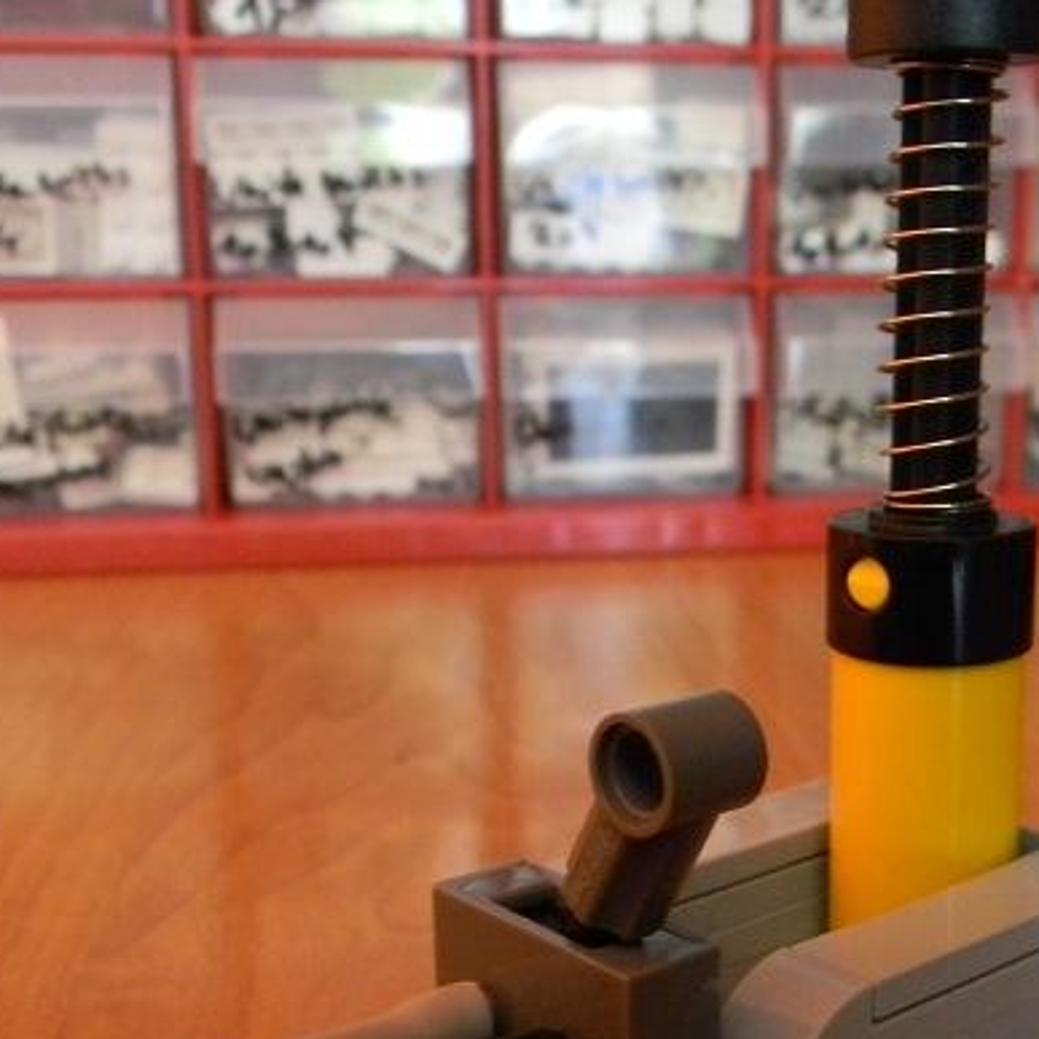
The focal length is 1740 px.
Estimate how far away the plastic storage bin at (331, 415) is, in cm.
42.1
